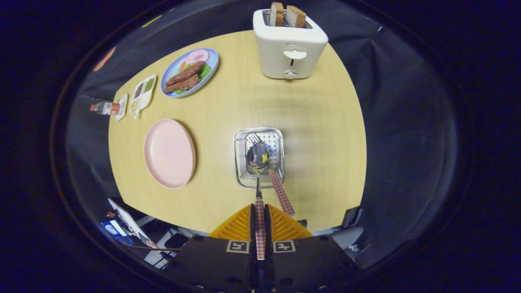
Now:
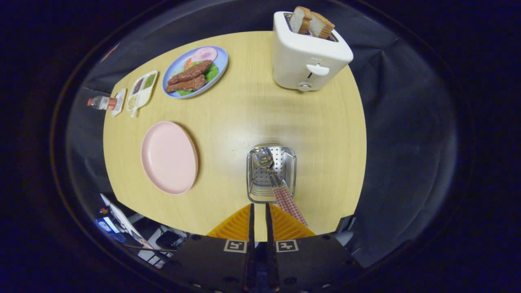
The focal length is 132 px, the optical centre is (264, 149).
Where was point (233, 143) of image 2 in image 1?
[228, 135]
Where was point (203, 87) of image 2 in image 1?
[197, 85]
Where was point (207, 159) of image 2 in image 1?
[204, 151]
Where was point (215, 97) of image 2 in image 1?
[209, 93]
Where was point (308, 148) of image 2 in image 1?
[302, 135]
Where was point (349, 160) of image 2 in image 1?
[348, 147]
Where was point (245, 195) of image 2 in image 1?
[242, 187]
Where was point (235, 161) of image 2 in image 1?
[230, 153]
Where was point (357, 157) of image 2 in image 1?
[357, 144]
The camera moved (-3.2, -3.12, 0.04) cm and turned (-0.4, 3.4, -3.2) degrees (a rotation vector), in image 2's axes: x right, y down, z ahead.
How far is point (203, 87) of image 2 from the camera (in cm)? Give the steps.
Match in image 1: (197, 85)
Lens distortion: too large to triangulate
Estimated depth ≈ 25.1 cm
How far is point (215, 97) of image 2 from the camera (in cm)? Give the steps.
Match in image 1: (209, 93)
Lens distortion: too large to triangulate
Estimated depth ≈ 29.0 cm
